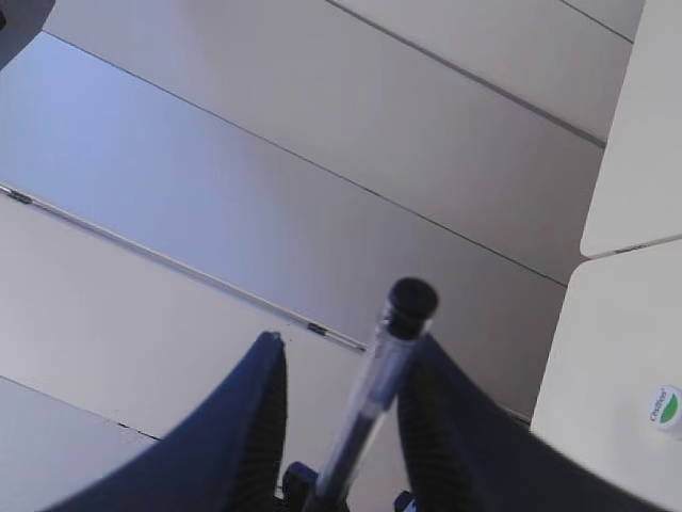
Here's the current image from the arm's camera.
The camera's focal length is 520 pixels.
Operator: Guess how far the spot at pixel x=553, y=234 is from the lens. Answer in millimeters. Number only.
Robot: 1576
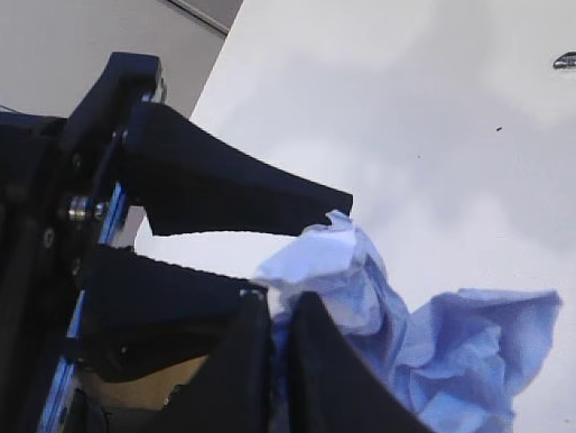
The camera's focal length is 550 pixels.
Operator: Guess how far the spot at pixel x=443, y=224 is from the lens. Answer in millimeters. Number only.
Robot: 420
